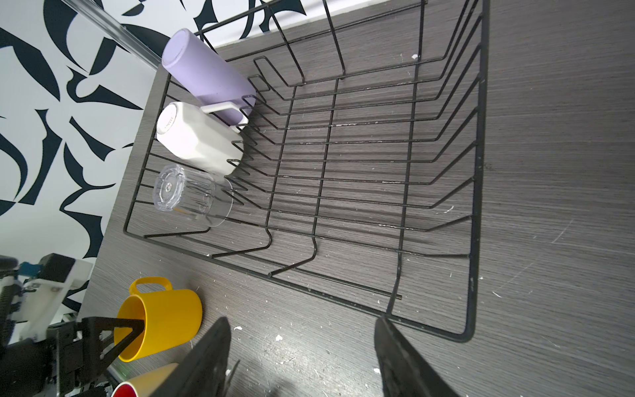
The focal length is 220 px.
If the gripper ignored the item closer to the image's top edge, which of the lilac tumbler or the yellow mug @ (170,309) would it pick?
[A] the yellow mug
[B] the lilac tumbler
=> A
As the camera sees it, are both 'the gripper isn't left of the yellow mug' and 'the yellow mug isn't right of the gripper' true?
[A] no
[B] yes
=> B
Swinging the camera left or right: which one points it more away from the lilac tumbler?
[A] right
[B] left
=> A
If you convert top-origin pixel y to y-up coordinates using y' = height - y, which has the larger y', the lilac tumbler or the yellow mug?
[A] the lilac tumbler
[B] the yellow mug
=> A
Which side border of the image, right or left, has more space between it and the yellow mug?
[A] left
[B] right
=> B
